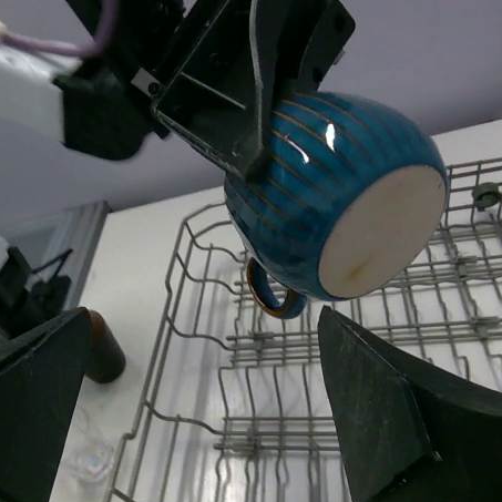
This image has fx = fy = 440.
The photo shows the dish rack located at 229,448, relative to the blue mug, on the left.
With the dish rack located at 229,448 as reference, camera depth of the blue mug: closer.
